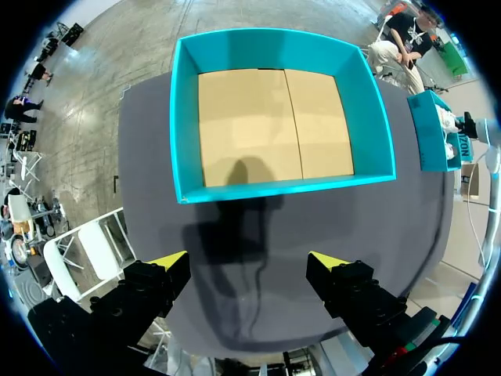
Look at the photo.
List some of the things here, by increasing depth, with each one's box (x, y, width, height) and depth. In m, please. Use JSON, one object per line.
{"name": "large teal bin", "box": [170, 28, 226, 176], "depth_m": 0.268}
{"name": "brown cardboard box", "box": [199, 69, 103, 117], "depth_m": 0.333}
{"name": "brown cardboard box", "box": [285, 70, 69, 109], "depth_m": 0.342}

